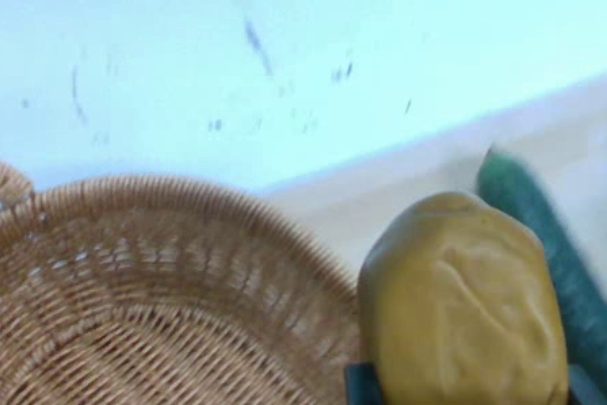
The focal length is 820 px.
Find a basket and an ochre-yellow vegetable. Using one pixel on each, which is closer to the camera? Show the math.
Basket: at (142, 321), depth ≈ 44.5 cm
Ochre-yellow vegetable: at (461, 327), depth ≈ 16.7 cm
Compare the depths: 16.7 < 44.5
Answer: ochre-yellow vegetable
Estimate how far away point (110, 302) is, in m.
0.445
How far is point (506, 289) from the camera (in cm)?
17.2
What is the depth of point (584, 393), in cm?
16.4
